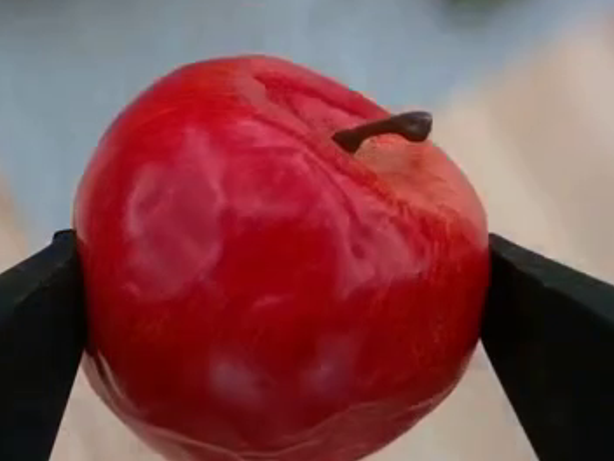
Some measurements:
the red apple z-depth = 3 inches.
